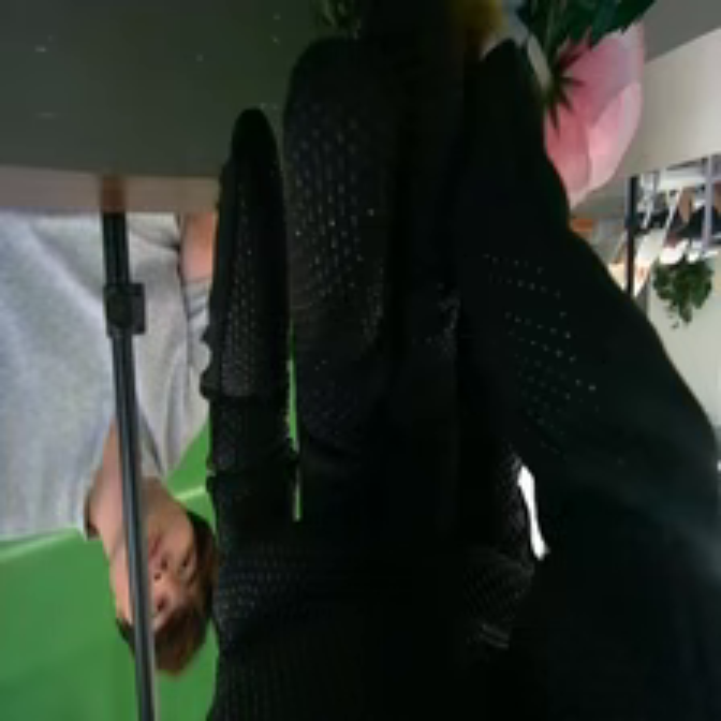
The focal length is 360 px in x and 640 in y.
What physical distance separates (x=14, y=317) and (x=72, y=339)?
0.277ft

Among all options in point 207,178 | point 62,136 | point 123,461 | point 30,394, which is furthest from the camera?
point 30,394

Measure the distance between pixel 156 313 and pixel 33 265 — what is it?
0.641 ft

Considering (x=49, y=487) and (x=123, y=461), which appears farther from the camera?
(x=49, y=487)

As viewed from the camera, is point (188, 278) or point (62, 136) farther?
point (188, 278)

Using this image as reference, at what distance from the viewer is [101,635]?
114.6cm

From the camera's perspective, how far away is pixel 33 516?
0.665 metres

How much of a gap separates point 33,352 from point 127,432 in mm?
438

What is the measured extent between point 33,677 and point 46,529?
0.640 m

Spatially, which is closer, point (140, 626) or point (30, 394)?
point (140, 626)

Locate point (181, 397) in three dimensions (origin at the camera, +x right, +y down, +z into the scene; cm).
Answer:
(-40.8, 5.0, 81.1)

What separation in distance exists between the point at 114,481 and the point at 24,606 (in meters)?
0.664

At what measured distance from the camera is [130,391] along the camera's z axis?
0.383 metres

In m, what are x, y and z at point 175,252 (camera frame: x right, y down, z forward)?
(-0.419, -0.132, 0.805)

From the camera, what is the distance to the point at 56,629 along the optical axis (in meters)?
1.084

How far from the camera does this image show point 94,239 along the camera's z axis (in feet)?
2.234

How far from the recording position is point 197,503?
4.017ft

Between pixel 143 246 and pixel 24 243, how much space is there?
0.182 metres

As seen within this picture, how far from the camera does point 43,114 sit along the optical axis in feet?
0.541

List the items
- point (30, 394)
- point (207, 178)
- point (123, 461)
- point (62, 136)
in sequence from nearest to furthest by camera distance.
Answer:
1. point (62, 136)
2. point (207, 178)
3. point (123, 461)
4. point (30, 394)

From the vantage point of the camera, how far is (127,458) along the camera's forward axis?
0.382 meters

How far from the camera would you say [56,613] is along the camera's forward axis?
3.552ft

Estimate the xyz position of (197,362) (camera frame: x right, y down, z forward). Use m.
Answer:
(-0.380, 0.005, 0.830)
